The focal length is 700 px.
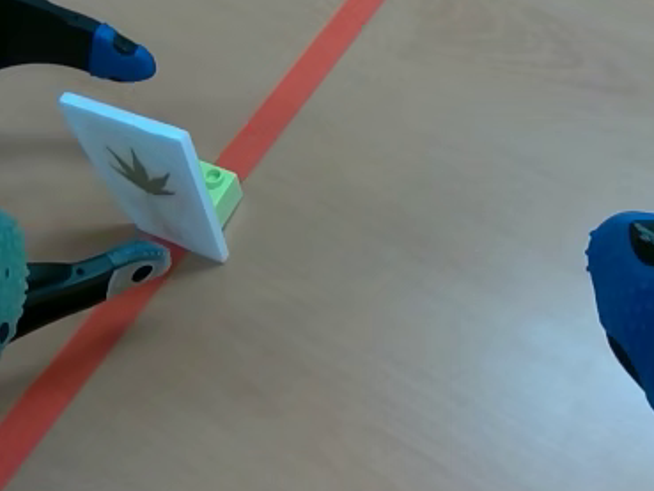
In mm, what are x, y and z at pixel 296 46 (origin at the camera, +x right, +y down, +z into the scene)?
(-17, -117, 407)

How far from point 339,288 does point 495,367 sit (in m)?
0.082

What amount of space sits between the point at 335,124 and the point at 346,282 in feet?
0.306

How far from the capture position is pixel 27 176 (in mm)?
382

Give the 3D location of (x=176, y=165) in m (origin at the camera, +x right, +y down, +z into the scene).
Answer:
(-0.060, -0.032, 0.280)

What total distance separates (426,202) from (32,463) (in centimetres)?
21.8

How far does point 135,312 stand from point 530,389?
0.621 feet

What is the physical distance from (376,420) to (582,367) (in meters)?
0.095

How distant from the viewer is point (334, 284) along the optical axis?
0.339 m

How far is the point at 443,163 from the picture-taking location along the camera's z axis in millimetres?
361

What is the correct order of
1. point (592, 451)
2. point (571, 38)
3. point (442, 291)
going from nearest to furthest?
1. point (592, 451)
2. point (442, 291)
3. point (571, 38)

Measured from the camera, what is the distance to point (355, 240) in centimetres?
34.7

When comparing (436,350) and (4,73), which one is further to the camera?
(4,73)

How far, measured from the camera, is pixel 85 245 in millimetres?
361

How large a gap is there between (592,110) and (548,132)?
29mm

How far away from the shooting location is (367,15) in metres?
0.411

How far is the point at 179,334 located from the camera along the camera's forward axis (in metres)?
0.336

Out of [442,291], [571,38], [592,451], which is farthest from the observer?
[571,38]

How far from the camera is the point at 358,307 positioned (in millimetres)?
332

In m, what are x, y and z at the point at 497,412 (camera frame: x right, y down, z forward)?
(0.075, 0.073, 0.303)

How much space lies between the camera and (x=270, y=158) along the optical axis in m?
0.373

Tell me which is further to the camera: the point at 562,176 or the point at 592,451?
the point at 562,176

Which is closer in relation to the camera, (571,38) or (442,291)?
(442,291)
